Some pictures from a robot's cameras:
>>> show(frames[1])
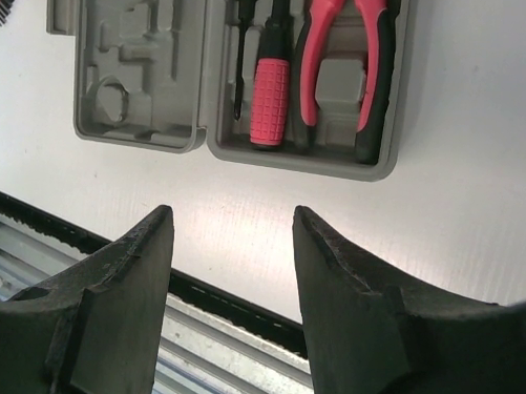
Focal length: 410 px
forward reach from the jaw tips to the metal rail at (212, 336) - 0.016 metres
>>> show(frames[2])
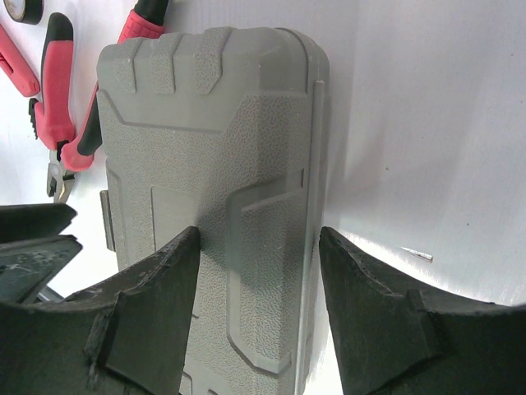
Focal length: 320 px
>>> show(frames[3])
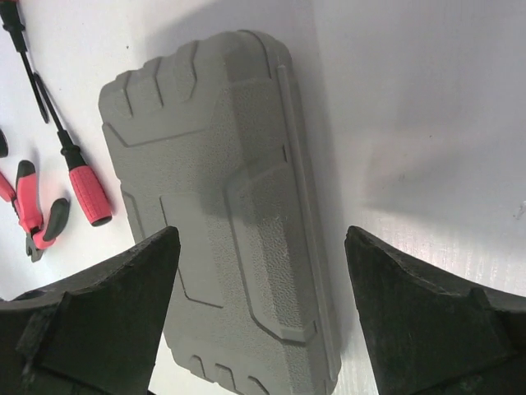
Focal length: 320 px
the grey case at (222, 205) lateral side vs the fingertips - Left
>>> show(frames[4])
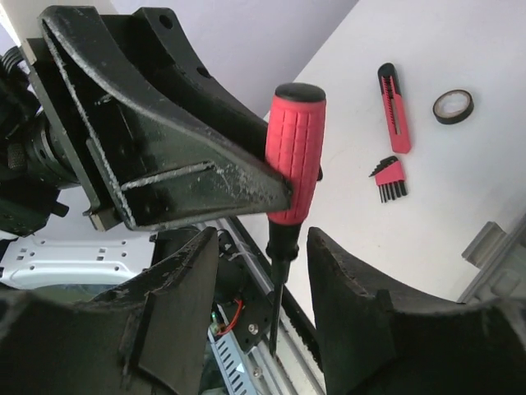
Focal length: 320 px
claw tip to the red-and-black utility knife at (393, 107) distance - 0.375 metres
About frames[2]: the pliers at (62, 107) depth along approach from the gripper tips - 0.132 metres
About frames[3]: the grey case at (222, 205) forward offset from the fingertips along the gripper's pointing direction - 0.014 metres
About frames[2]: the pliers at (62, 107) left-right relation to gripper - Left
